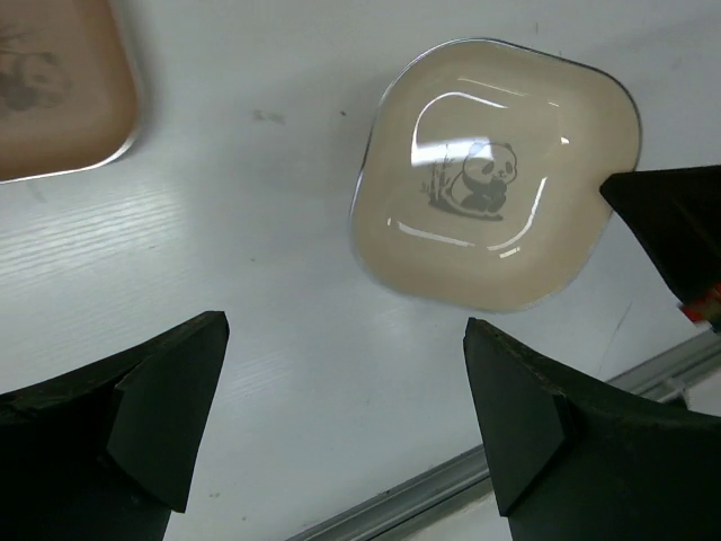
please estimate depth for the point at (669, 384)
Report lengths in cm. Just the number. 56.8
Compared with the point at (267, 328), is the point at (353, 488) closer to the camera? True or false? false
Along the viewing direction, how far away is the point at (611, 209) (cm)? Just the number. 24.1
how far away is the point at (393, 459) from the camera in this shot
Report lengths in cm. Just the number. 45.8
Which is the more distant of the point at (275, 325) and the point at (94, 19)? point at (275, 325)
